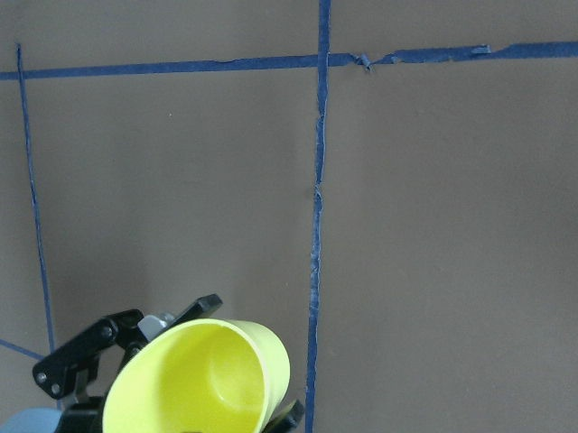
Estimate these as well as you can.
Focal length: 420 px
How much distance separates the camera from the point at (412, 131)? 32.8cm
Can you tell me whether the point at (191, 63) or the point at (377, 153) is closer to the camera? the point at (377, 153)
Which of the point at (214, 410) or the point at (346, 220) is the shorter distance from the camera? the point at (214, 410)
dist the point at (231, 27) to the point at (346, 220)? 20.2cm
